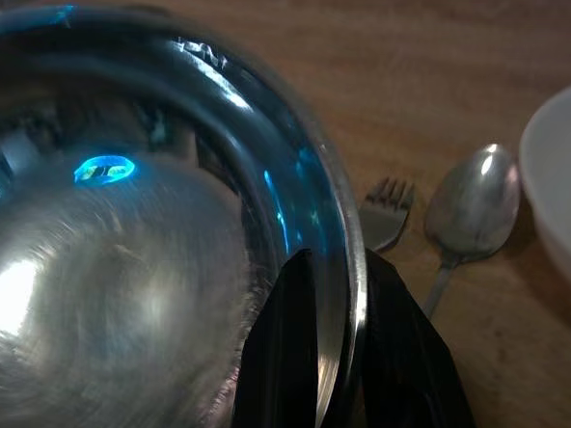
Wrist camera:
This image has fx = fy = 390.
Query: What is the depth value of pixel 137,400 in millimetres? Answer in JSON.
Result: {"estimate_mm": 114}
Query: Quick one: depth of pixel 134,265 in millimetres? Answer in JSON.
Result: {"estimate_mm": 135}
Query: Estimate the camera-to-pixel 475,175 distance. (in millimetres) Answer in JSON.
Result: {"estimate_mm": 165}
